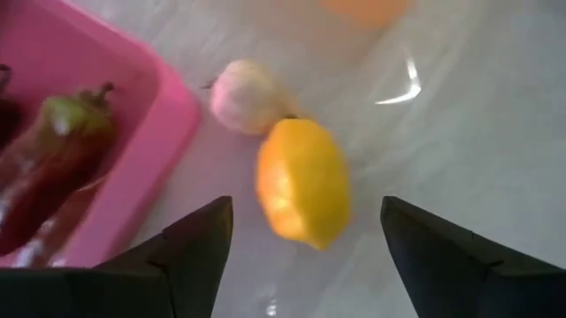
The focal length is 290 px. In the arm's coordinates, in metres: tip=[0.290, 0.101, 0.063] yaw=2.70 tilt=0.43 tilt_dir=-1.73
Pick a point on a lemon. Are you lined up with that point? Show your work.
Lemon: pixel (303, 181)
Going straight down, the gripper lands at: (312, 206)
Error right in the image ≈ -0.004 m
Error up in the image ≈ 0.011 m
Image right, in the arm's axes = (cos(yaw), sin(yaw)) = (cos(2.70), sin(2.70)) = (-0.904, 0.427)
Image up, in the arm's axes = (-sin(yaw), cos(yaw)) = (-0.427, -0.904)
Move = error right × image right + error up × image up = -0.004 × (-0.904, 0.427) + 0.011 × (-0.427, -0.904) = (-0.001, -0.012) m
New position = tip + move = (0.290, 0.101) + (-0.001, -0.012) = (0.289, 0.089) m
Length of the move = √((-0.001)² + (-0.012)²) = 0.012 m
Lined up (within 0.02 m)? 0.012 < 0.02, so yes
